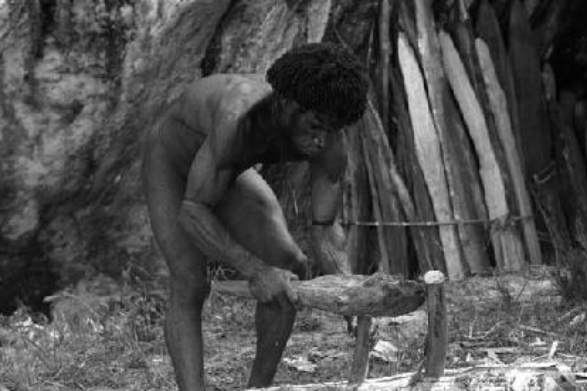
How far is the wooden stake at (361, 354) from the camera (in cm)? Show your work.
Endpoints: (365, 316), (357, 383)
Real size ≈ 28.7 cm
Size in the image = √((365 − 357)² + (383 − 316)²) = 67 px
Focal length ≈ 2550 px
Depth = focal length × real size / size in the image = 2550 × 28.7 / 67 = 1092.3 cm
